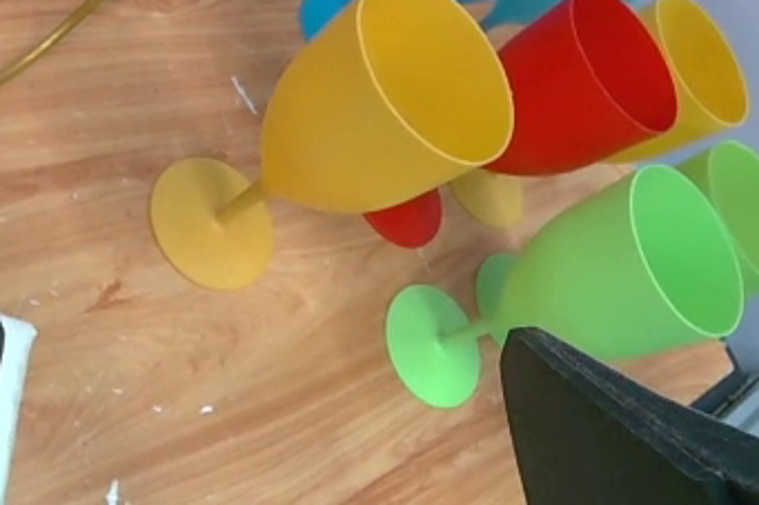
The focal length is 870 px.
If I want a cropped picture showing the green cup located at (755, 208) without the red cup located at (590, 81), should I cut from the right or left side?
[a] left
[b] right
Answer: a
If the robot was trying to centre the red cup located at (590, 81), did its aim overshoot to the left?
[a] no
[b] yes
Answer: b
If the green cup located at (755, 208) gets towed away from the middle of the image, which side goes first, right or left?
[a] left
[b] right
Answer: b
